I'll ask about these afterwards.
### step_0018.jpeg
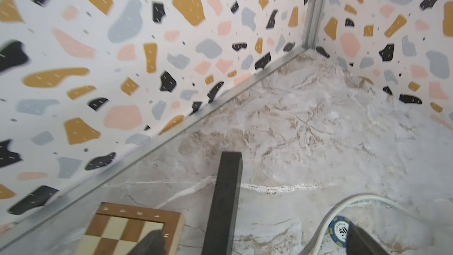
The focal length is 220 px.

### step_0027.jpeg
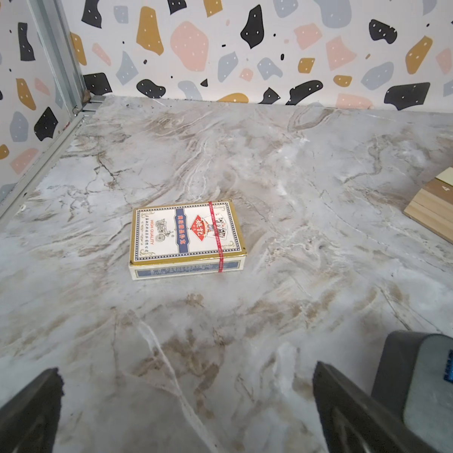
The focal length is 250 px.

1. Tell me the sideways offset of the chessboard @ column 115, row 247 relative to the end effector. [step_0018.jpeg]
7.2 inches to the left.
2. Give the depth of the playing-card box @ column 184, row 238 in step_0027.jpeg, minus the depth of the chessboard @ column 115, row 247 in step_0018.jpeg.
-3.3 inches.
